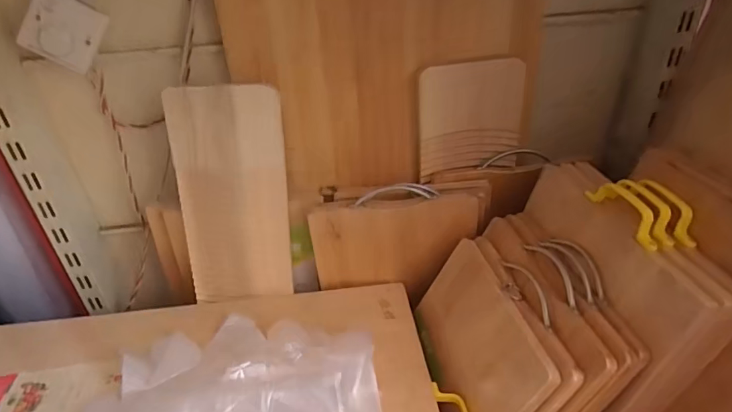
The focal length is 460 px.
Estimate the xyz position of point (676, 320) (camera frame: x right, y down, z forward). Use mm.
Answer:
(311, 115, 465)

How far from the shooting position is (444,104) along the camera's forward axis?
0.71 m

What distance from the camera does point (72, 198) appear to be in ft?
2.43

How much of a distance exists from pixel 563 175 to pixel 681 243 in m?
0.18

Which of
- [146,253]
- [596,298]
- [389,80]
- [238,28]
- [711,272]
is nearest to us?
[711,272]

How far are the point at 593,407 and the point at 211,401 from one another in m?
0.42

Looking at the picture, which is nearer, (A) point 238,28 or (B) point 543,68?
(A) point 238,28

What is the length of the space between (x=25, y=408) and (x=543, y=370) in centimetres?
64.1

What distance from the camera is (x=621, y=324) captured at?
510 millimetres

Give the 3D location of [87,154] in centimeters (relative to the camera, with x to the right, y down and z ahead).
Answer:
(-44.9, -8.3, 74.7)

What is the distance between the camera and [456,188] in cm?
73.1

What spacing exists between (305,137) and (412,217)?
0.21m

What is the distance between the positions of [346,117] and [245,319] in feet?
1.14

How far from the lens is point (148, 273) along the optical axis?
0.80 m

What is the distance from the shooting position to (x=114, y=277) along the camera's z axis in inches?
33.28

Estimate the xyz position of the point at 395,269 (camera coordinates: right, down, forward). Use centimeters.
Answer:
(4.7, 10.3, 75.5)

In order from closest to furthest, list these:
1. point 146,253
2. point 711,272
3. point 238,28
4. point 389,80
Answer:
point 711,272
point 238,28
point 389,80
point 146,253

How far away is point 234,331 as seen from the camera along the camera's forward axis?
2.174 feet

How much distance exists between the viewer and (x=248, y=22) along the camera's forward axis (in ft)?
2.07

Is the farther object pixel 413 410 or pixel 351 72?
pixel 351 72

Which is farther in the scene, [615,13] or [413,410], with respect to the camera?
[615,13]

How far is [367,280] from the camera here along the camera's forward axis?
2.505 ft

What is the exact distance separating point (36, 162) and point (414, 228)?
568mm
